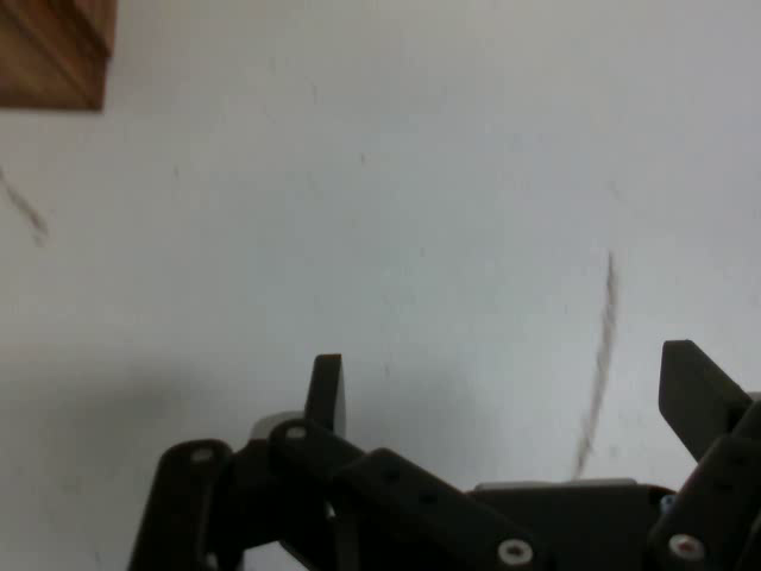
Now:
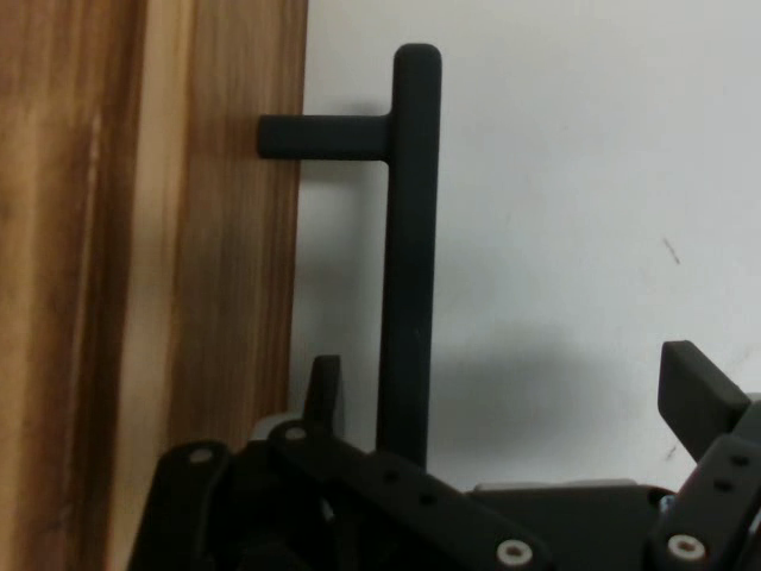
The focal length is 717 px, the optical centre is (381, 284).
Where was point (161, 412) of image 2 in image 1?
out of view
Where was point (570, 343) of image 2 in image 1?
out of view
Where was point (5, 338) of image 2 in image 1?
out of view
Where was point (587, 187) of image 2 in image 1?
out of view
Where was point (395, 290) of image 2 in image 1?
out of view
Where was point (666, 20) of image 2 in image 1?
out of view
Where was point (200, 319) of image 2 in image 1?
out of view
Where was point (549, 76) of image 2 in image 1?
out of view
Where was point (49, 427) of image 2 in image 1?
out of view
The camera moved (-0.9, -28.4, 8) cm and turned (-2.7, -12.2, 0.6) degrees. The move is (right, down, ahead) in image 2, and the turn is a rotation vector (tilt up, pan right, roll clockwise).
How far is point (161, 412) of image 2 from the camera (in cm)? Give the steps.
Same point in image 1: out of view, so can't triangulate
Estimated depth ≈ 16.1 cm
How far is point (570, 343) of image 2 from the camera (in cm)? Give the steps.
Same point in image 1: out of view, so can't triangulate
Estimated depth ≈ 26.2 cm
